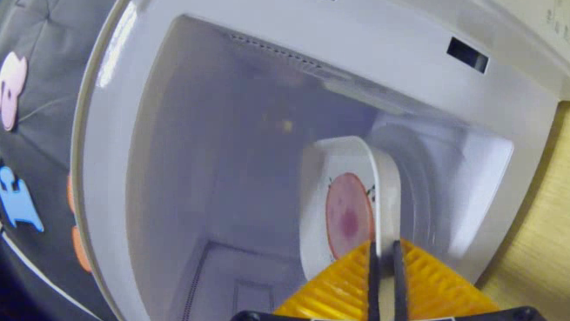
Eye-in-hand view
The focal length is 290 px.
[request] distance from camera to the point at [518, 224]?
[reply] Approx. 12.5 cm
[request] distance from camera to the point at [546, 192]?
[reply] Approx. 10.9 cm
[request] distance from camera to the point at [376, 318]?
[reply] Approx. 7.7 cm
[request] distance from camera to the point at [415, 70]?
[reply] Approx. 10.0 cm
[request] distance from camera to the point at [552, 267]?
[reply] Approx. 9.1 cm
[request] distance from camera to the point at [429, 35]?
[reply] Approx. 9.5 cm
